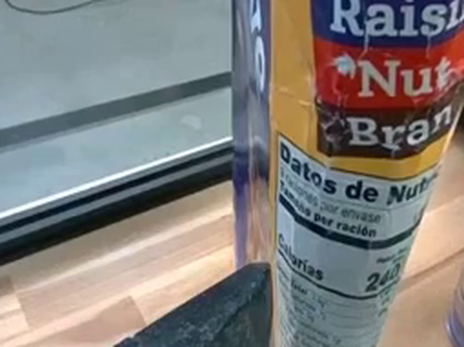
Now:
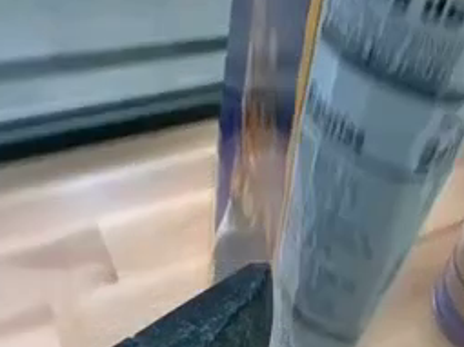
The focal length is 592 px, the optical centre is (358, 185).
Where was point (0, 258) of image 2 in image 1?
[49, 337]
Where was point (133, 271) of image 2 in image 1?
hidden
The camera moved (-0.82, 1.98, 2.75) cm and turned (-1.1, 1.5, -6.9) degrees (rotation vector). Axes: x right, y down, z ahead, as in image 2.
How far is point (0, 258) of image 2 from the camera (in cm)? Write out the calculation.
In image 1: (49, 337)
Lens distortion: small
With the camera's turn undone = (49, 337) rotated by (1.1, -1.5, 6.9) degrees = (15, 288)
Parallax in y = 288 − 258 = 30 px
Pixels from centre = 288 − 185 = 103 px
Depth = (focal length × move down − pixels from centre × move ahead) ÷ parallax = (592 × 1.98 − 103 × 2.75) ÷ 30 = (1172.16 − 283.25) ÷ 30 = 888.91 ÷ 30 = 29.6 cm
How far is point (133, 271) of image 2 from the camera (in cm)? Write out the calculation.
In image 1: hidden, so can't triangulate
Depth ≈ 31.1 cm
